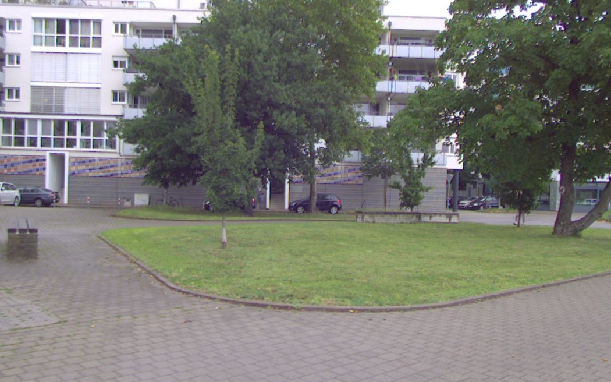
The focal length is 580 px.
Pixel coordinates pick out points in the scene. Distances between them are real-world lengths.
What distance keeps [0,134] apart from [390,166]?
31.1m

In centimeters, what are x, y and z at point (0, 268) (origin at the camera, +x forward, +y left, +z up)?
(875, 481, -118)

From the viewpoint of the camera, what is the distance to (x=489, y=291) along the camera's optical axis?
330 inches

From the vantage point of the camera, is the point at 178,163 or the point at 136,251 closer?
the point at 136,251

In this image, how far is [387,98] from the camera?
4825 centimetres

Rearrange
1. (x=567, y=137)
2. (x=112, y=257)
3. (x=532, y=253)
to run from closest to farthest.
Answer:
(x=112, y=257)
(x=532, y=253)
(x=567, y=137)

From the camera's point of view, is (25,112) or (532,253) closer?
(532,253)

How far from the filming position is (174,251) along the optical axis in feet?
36.8

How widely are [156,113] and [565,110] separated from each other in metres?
16.3

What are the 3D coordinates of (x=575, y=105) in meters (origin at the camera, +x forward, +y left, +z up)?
(19.10, -8.51, 2.60)

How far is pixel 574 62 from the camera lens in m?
17.5

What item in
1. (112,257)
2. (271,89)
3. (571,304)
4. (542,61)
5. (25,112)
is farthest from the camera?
(25,112)

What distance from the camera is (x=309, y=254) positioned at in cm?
1152

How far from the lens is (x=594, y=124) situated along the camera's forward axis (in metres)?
19.2

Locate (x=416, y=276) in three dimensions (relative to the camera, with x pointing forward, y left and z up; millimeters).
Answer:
(9459, -1777, -1332)

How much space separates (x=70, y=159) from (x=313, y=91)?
2744cm

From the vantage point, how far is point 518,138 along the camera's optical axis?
66.5 ft

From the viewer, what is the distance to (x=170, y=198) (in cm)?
4584

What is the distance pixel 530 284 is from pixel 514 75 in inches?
538

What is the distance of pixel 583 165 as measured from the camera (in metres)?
20.1

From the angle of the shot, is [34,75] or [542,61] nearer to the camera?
[542,61]

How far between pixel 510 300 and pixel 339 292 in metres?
2.36

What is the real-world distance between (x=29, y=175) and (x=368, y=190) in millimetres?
27327
